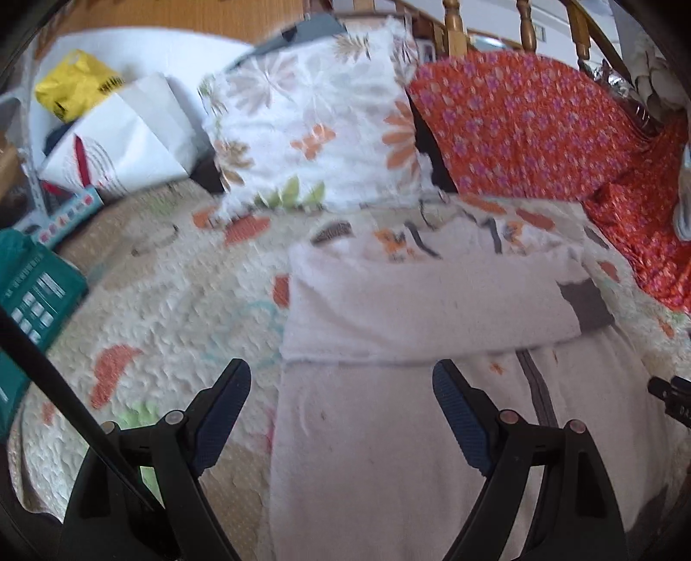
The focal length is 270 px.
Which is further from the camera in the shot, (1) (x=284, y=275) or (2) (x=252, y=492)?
(1) (x=284, y=275)

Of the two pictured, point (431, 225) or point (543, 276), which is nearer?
point (543, 276)

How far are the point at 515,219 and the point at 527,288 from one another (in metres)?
0.23

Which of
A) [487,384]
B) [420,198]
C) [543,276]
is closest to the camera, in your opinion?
[487,384]

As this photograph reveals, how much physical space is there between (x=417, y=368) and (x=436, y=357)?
0.76 inches

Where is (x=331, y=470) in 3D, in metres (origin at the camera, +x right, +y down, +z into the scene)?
(-0.007, 0.125, 0.153)

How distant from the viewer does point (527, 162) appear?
45.9 cm

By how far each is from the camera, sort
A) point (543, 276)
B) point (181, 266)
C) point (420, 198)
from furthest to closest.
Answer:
point (420, 198)
point (181, 266)
point (543, 276)

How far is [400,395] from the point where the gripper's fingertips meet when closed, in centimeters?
9.4

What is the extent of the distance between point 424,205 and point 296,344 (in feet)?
1.18

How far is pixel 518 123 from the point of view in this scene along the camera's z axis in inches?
15.85

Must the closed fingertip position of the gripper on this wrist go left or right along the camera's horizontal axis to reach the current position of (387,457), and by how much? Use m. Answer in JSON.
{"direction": "right", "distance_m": 0.033}

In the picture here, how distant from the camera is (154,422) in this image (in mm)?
170

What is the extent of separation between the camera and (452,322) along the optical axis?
226 mm

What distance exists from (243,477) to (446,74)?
0.68 metres

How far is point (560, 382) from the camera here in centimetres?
16.6

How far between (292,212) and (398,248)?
0.21m

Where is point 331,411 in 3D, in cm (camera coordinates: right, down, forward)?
(-0.7, 9.3, 18.8)

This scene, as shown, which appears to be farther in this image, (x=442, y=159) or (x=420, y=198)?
(x=442, y=159)

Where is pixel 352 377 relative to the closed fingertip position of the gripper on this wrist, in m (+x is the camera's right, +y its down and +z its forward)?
(0.009, 0.037, 0.079)

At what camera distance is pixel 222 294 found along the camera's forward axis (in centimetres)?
31.3

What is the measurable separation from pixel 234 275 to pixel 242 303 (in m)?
0.06

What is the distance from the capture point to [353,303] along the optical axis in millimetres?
258

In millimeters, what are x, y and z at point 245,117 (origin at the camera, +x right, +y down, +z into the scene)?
(-192, -345, 427)

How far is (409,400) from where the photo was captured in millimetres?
192

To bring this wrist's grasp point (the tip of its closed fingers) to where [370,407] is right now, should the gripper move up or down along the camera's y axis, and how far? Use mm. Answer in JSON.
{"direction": "down", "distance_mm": 56}

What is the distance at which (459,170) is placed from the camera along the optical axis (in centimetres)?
51.2
